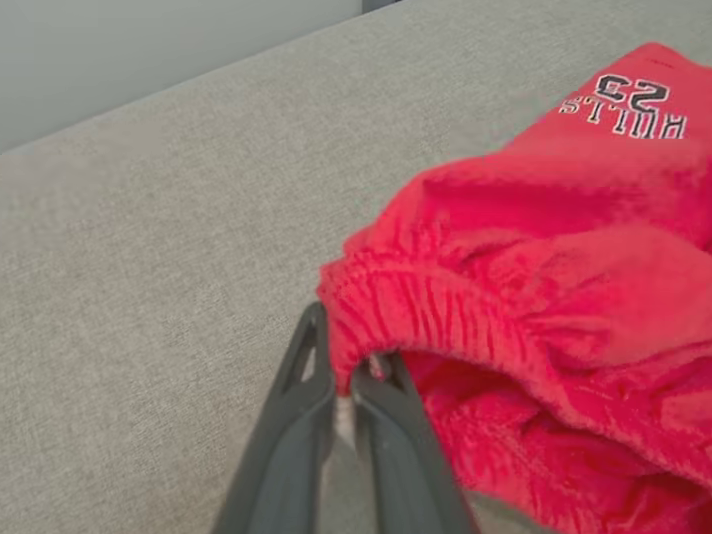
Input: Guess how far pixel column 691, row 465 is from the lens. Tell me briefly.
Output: Pixel column 691, row 465 sits about 152 mm away.
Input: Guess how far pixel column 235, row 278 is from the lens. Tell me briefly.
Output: Pixel column 235, row 278 sits about 242 mm away.
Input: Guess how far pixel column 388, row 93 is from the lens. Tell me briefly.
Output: Pixel column 388, row 93 sits about 296 mm away.
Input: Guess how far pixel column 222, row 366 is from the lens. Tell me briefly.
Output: Pixel column 222, row 366 sits about 223 mm away.
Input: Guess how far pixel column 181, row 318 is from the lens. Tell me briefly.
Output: Pixel column 181, row 318 sits about 234 mm away.
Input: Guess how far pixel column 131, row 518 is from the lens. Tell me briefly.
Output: Pixel column 131, row 518 sits about 199 mm away.
